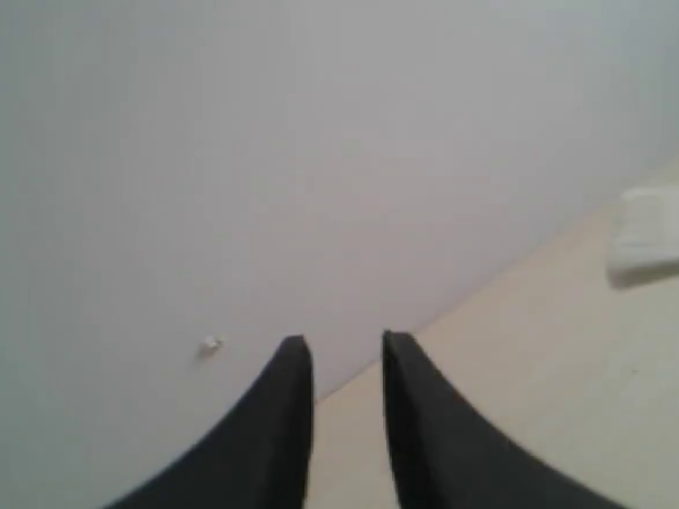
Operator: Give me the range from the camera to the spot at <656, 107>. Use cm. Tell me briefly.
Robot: Looks like 85.8 cm.
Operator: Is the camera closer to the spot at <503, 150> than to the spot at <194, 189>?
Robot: No
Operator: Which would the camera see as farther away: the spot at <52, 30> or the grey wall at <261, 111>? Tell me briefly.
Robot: Farther: the grey wall at <261, 111>
